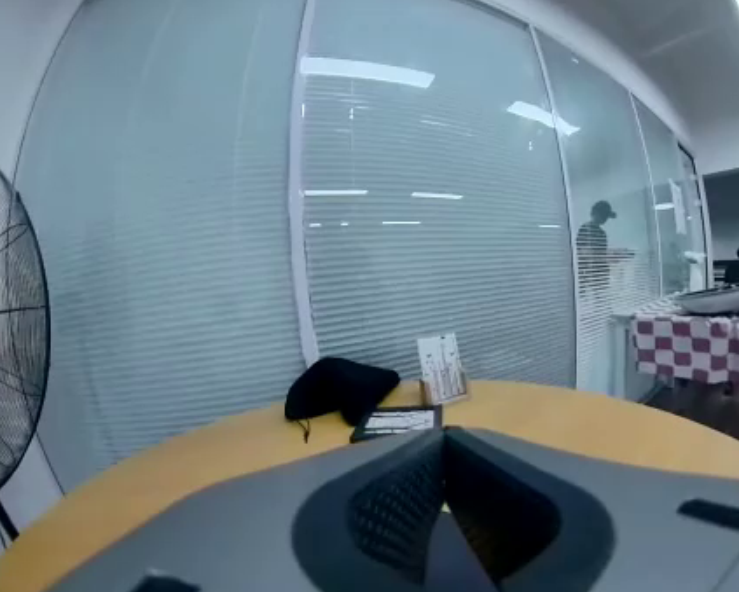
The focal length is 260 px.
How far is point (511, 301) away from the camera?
83.0 centimetres

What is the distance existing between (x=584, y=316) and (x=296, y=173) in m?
1.229

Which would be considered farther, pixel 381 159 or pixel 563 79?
pixel 563 79

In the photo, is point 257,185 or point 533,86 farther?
point 533,86

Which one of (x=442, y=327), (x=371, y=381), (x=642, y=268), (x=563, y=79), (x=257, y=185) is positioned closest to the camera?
(x=371, y=381)

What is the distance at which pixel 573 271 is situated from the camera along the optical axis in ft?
2.922

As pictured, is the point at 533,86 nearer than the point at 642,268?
Yes

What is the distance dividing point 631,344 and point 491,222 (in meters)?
0.944

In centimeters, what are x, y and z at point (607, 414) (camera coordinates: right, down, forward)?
(38.1, 20.2, 29.8)

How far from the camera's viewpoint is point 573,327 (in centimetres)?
90.2

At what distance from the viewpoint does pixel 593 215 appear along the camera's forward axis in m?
0.924

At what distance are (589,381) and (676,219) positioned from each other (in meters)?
1.738

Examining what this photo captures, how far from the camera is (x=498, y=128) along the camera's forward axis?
81.2 cm

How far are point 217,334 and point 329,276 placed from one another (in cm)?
32.4

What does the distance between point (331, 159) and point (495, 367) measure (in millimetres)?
839

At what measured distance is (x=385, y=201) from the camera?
2.437 feet

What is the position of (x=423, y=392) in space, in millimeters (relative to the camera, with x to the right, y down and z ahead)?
(102, 192, 497)

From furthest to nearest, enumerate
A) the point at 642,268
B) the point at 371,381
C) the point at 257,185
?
the point at 642,268, the point at 257,185, the point at 371,381

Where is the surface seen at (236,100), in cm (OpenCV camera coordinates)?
(-40.3, -54.4, 65.4)

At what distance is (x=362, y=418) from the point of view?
0.464m

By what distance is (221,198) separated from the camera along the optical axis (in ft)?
2.167

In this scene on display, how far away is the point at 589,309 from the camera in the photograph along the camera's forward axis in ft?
3.008

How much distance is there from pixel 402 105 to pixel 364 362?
79.9 cm
